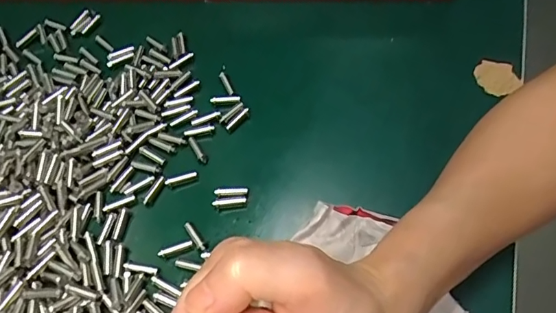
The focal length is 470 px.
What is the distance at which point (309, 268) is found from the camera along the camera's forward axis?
0.17 meters

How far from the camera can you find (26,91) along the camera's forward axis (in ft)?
1.14

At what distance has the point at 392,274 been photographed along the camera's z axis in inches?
7.98

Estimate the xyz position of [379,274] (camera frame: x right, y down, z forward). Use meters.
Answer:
(0.043, 0.050, 0.203)

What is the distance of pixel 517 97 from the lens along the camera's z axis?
10.45 inches

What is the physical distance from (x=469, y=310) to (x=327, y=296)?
0.417 ft

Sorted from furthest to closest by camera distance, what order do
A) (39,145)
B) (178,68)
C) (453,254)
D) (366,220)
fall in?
1. (178,68)
2. (39,145)
3. (366,220)
4. (453,254)

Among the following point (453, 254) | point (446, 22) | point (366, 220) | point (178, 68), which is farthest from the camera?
point (446, 22)

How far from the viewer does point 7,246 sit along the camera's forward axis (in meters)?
0.28

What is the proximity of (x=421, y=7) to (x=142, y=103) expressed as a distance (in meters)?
0.22

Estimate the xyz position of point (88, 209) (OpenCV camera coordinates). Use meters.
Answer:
(-0.119, 0.033, 0.298)

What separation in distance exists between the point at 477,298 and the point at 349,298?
116mm

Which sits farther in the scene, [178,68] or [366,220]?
[178,68]

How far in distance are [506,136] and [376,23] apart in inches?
5.41

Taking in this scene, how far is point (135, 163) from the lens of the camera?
1.028 feet

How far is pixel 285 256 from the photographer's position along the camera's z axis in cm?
16.8

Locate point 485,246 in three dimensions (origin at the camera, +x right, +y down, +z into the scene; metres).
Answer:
(0.102, 0.045, 0.234)

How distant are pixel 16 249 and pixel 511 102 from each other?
11.72 inches

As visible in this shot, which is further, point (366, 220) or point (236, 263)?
point (366, 220)

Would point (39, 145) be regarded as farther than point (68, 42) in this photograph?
No

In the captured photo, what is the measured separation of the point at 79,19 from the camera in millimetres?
375

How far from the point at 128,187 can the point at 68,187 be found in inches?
1.47

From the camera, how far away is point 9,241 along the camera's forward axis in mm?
283
